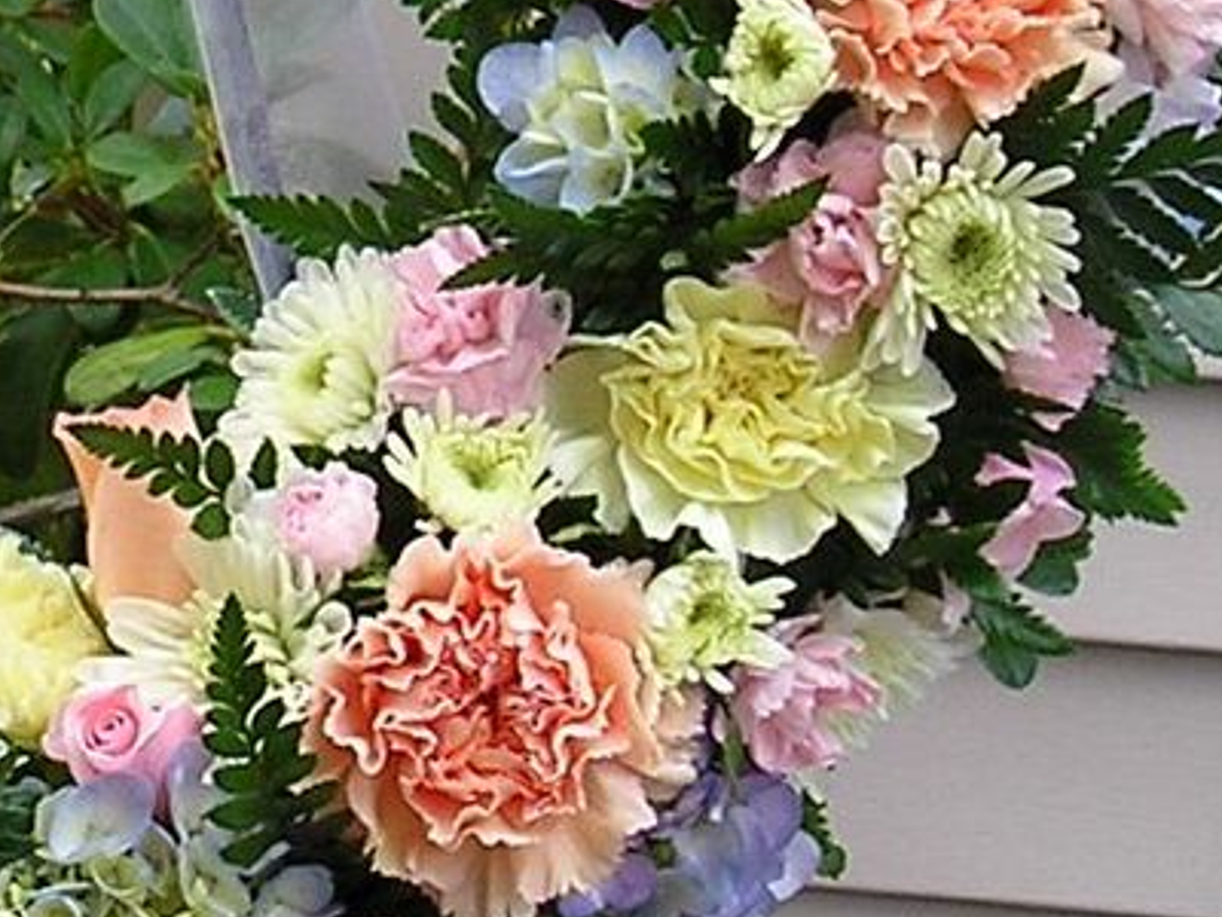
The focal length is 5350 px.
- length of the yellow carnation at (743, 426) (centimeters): 7.1
